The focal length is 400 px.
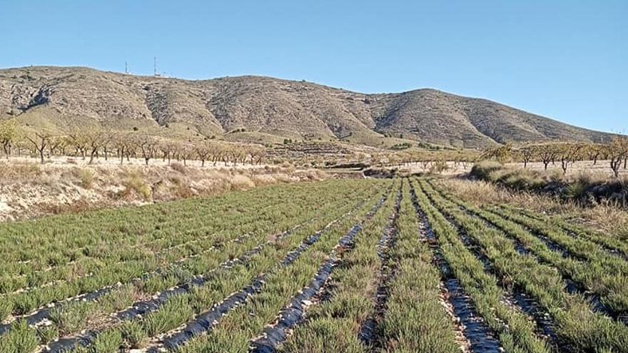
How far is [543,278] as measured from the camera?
25.0ft

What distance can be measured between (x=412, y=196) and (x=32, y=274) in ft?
81.7

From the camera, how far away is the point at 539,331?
550cm

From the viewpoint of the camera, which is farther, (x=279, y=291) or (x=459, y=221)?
(x=459, y=221)

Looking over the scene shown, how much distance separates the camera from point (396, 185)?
42.0 m

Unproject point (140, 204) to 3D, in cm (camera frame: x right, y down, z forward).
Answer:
(-1032, 165, 2384)

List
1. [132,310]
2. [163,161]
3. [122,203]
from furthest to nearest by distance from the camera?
1. [163,161]
2. [122,203]
3. [132,310]

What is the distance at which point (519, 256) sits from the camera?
31.9ft

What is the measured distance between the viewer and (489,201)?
82.4 ft

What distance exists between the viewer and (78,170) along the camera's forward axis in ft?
75.8

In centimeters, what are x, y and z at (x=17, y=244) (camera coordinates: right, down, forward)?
(-775, 179, 1049)

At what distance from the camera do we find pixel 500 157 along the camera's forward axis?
210ft

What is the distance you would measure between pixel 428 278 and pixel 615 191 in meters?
17.1

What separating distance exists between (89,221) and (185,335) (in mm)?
11908

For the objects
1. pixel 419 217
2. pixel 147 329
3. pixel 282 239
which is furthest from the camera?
pixel 419 217

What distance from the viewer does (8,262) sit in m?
8.73

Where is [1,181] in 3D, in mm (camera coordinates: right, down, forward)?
(-14187, 226, 18203)

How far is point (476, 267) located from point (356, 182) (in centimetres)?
4148

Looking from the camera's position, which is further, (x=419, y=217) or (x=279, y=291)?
(x=419, y=217)

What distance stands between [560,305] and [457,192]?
2498 centimetres

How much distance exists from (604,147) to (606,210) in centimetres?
4127

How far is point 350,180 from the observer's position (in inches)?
2157

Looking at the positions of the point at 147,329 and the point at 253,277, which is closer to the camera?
the point at 147,329
